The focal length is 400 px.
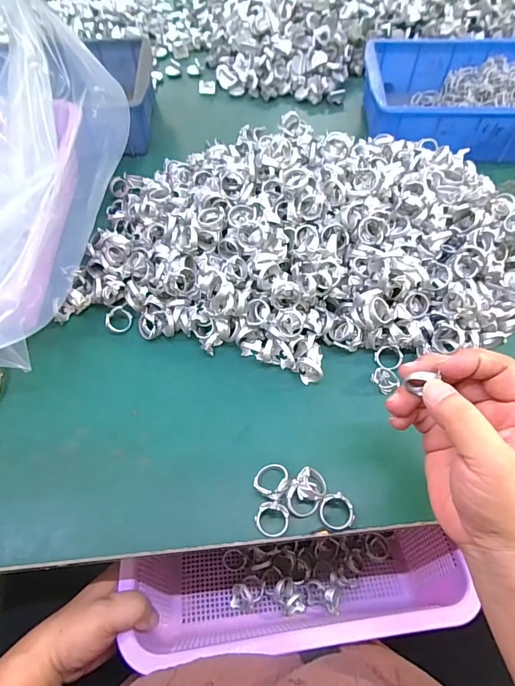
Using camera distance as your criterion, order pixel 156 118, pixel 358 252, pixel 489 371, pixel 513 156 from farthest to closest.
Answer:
pixel 156 118 > pixel 513 156 > pixel 358 252 > pixel 489 371

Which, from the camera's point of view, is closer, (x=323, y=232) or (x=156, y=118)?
(x=323, y=232)

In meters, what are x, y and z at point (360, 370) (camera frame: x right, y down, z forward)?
(0.092, 0.025, 0.361)

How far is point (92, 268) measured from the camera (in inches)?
16.61

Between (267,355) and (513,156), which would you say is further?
(513,156)

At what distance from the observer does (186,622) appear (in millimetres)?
375

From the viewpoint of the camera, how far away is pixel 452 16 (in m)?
0.60

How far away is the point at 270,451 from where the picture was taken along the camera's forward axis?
32.6 cm

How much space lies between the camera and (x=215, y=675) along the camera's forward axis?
22.9 centimetres

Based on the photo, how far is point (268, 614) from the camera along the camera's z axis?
14.92 inches

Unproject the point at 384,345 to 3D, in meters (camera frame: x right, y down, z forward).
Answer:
(0.114, 0.003, 0.363)

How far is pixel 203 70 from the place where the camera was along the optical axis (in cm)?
63.7

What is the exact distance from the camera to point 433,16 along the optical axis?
60.4cm

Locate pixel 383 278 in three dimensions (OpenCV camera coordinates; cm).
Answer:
(10.8, -5.6, 34.5)

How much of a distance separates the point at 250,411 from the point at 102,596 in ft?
0.60

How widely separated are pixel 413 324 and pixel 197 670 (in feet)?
0.96

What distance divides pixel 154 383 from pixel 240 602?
0.741 feet

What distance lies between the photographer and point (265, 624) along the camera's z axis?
0.38m

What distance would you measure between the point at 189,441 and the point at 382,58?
0.57m

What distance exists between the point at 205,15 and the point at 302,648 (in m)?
0.91

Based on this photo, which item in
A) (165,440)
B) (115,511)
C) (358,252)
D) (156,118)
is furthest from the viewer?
(156,118)

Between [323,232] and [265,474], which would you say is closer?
[265,474]

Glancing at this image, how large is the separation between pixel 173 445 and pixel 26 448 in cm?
11.8
